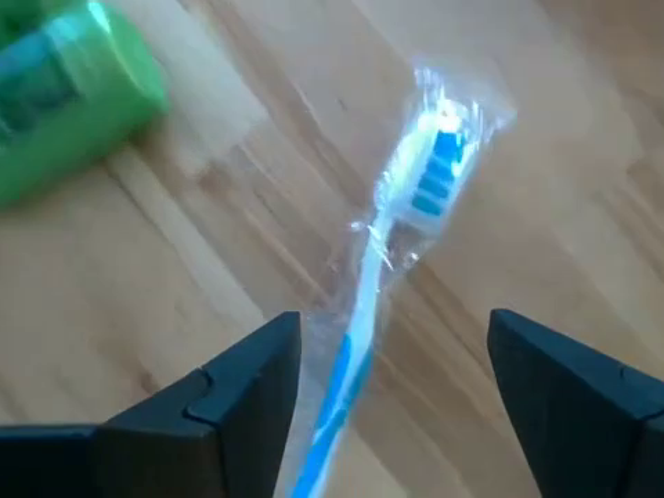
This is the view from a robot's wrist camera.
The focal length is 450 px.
1. After going 0.028 m forward, am I still short of the green bottle at pixel [14, 123]? Yes or no?
yes
2. I'm trying to aim at the green bottle at pixel [14, 123] — tell me the sideways and up/down shift. Report lengths in m.
left 0.113 m / up 0.044 m
